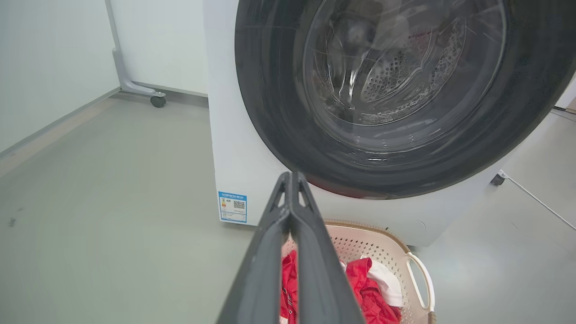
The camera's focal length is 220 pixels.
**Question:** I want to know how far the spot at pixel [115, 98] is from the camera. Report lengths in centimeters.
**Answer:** Close to 105.4 cm.

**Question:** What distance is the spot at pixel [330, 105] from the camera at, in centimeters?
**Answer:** About 40.0 cm from the camera.

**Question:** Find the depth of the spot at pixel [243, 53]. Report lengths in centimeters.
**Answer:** The spot at pixel [243, 53] sits about 32.1 cm away.

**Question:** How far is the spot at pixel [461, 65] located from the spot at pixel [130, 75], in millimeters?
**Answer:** About 1347 mm apart.

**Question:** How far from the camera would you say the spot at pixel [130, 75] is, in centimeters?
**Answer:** Somewhere near 108.8 cm.

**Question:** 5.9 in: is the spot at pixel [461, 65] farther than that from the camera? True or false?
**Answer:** true

